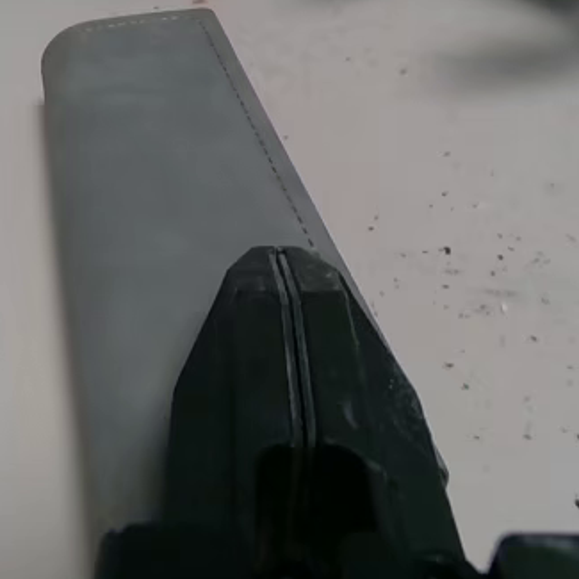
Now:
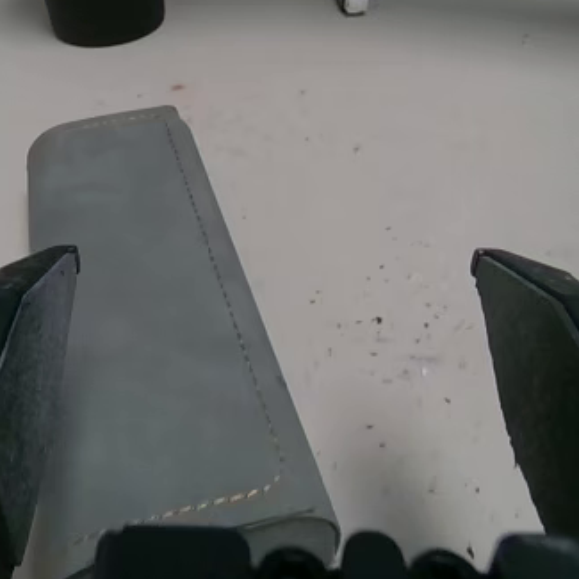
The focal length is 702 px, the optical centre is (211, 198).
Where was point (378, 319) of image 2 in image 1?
[446, 250]
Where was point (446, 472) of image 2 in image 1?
[541, 416]
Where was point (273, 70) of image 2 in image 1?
out of view
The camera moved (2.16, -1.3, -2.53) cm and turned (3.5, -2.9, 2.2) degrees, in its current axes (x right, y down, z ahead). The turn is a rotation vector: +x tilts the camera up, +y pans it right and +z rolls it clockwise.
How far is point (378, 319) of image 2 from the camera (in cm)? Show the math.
In image 1: (446, 250)
Lens distortion: small
Without the rotation = (446, 250) rotated by (-3.5, 2.9, -2.2) degrees = (491, 285)
Shift in x = 491 − 378 = 113 px
Pixels from centre = 491 − 211 = 280 px
Depth = (focal length × move right − pixels from centre × move ahead) ÷ shift = (702 × 2.16 − 280 × (-2.53)) ÷ 113 = (1516.32 − (-708.4)) ÷ 113 = 2224.72 ÷ 113 = 19.7 cm
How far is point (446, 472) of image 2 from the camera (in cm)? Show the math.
In image 1: (541, 416)
Lens distortion: small
Without the rotation = (541, 416) rotated by (-3.5, 2.9, -2.2) degrees = (603, 456)
Shift in x = 603 − 446 = 157 px
Pixels from centre = 603 − 211 = 392 px
Depth = (focal length × move right − pixels from centre × move ahead) ÷ shift = (702 × 2.16 − 392 × (-2.53)) ÷ 157 = (1516.32 − (-991.76)) ÷ 157 = 2508.08 ÷ 157 = 16.0 cm
